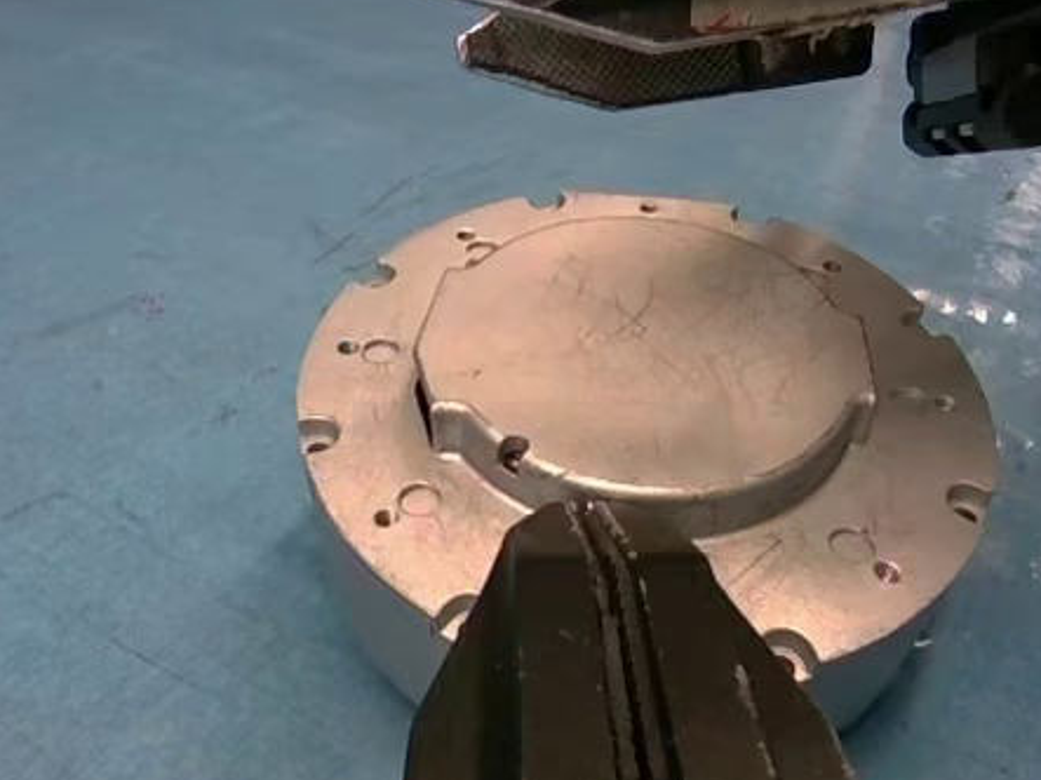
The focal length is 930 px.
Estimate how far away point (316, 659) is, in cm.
13.5
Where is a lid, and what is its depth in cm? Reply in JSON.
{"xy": [645, 358], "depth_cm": 12.8}
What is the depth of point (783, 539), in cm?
11.3
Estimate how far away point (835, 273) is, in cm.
14.9
